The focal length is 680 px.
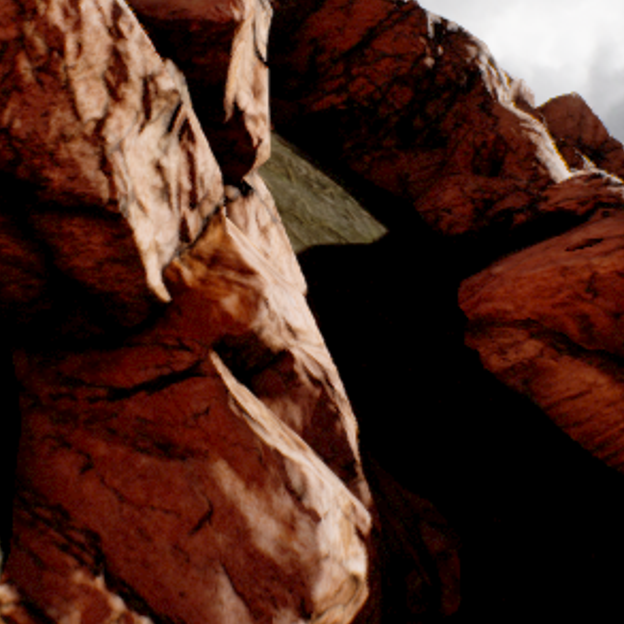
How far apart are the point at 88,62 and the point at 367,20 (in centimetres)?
3016

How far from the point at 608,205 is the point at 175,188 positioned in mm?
19484

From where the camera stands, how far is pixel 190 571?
31.4 ft

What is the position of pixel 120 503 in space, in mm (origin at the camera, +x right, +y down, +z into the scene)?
(-2604, 2503, 9748)

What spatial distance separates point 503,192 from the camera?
32.1 metres

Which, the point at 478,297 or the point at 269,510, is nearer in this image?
the point at 269,510

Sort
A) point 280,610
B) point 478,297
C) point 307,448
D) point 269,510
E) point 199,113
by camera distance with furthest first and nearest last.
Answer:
point 478,297, point 199,113, point 307,448, point 269,510, point 280,610

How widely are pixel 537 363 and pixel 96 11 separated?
15.1 m

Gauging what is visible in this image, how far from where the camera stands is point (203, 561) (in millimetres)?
9687

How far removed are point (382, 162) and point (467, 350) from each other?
1510cm

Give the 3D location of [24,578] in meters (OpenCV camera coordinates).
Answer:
(-3.49, 3.13, 8.84)

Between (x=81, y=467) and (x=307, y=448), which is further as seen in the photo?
(x=307, y=448)

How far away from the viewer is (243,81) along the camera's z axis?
1463 cm

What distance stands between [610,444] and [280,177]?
13794 millimetres

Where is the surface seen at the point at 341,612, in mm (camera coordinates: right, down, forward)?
(416, 4142, 10527)

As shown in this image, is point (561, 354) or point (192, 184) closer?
point (192, 184)

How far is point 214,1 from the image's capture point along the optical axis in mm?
12213

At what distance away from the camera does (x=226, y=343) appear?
11.9 meters

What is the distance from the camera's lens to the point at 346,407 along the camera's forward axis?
43.3ft

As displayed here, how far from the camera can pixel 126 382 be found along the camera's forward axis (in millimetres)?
10863

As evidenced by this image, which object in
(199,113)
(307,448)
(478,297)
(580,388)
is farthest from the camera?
(478,297)

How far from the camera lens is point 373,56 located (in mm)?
34645

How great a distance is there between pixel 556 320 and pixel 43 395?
15383mm
